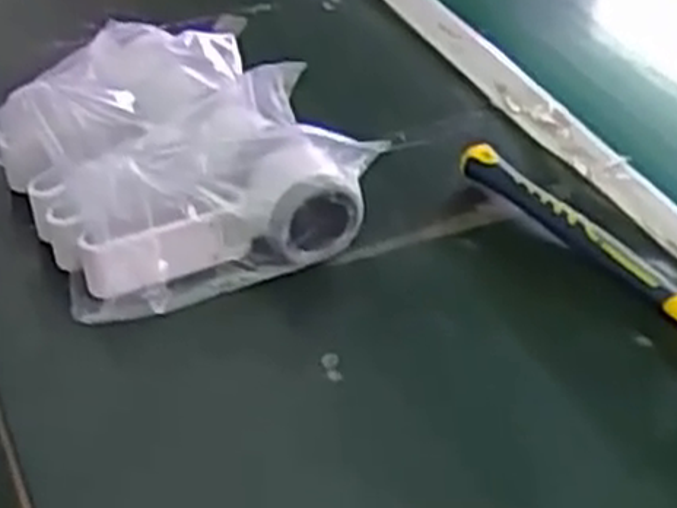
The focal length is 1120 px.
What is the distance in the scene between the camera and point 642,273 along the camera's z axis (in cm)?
67.4

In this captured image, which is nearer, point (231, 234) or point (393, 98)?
point (231, 234)

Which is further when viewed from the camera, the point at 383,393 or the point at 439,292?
the point at 439,292

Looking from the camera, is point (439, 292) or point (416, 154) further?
point (416, 154)

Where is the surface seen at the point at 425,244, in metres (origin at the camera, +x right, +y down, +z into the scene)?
(0.054, -0.006, 0.708)

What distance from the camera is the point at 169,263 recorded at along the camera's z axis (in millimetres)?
675

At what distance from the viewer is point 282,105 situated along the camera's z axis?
715 millimetres

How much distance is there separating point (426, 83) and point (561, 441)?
0.348 metres

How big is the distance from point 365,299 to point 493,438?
123 millimetres

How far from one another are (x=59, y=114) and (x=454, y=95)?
0.306 metres

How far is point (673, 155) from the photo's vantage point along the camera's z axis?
1.784 meters

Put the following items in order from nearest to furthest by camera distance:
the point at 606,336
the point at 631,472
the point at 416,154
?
the point at 631,472
the point at 606,336
the point at 416,154

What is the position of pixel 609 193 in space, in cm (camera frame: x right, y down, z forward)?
(18.1, -4.0, 77.1)

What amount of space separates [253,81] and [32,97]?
5.56 inches

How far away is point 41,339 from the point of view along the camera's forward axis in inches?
25.04

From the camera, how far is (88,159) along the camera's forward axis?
664 millimetres

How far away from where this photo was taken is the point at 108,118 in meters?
0.689

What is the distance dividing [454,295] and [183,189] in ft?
0.565

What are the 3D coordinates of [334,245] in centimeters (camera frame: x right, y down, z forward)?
(-0.2, -0.5, 69.3)

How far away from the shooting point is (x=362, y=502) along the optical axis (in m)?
0.607

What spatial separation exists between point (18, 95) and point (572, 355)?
0.350m

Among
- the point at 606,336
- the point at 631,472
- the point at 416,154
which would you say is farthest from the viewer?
the point at 416,154

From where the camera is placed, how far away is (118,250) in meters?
0.644
